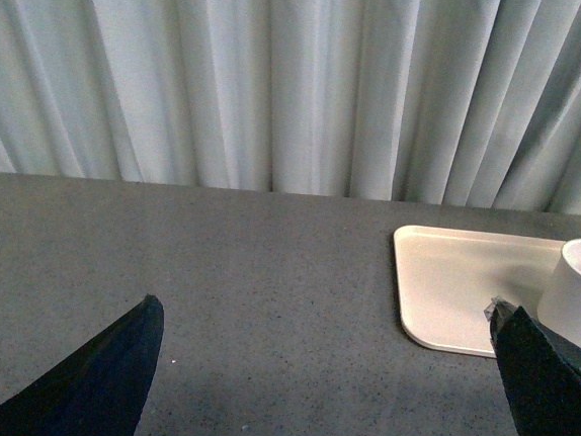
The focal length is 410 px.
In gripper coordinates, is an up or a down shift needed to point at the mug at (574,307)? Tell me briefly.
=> It's down in the gripper's frame.
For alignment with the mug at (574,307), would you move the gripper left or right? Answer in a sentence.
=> To reach the mug at (574,307), the hand has to go right.
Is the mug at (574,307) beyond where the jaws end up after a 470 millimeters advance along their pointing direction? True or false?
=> False.
